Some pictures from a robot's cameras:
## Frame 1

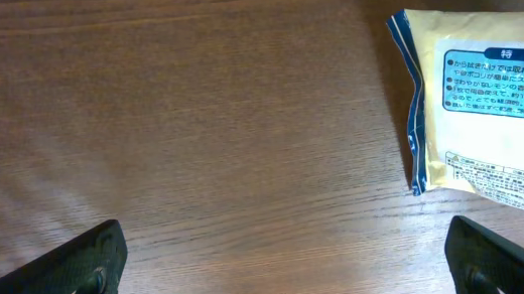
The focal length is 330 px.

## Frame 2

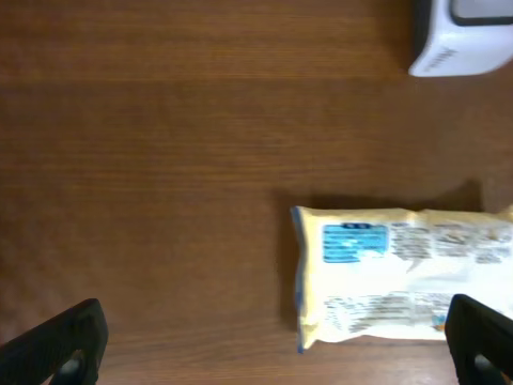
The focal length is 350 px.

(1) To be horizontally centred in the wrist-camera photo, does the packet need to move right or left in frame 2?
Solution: Left.
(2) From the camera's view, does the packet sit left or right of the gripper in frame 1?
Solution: Right.
